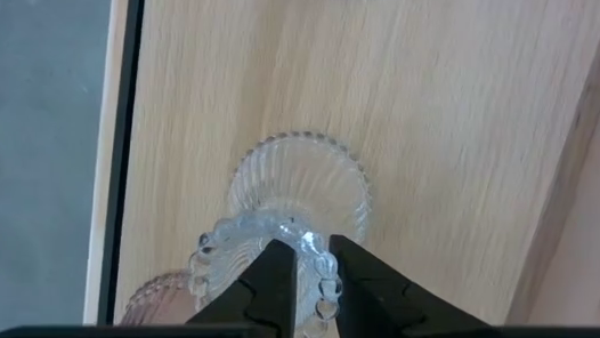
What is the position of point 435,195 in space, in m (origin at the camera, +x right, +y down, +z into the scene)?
(0.067, 0.013, 0.187)

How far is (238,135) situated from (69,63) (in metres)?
1.266

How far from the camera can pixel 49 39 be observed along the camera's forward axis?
1.177 metres

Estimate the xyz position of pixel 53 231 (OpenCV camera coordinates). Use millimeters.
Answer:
(-892, 224, 1268)

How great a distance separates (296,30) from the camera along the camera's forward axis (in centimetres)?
18.3

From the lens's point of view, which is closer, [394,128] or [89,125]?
[394,128]

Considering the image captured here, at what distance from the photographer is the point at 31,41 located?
1.188 meters

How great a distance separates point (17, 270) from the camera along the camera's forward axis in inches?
51.43

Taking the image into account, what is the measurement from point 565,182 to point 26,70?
149.8cm

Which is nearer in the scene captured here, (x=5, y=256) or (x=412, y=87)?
(x=412, y=87)

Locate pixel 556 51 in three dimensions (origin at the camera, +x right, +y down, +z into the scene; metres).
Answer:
(0.114, -0.052, 0.173)

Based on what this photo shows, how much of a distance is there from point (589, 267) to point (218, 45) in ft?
0.819

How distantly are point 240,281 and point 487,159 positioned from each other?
15.1 cm

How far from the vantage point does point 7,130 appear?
4.075ft

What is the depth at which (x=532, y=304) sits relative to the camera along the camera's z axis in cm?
23.3

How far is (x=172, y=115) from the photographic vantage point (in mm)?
195

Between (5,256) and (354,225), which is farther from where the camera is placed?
(5,256)

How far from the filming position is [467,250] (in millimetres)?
189

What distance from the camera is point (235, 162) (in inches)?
7.68

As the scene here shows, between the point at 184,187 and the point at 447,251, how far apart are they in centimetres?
14.3
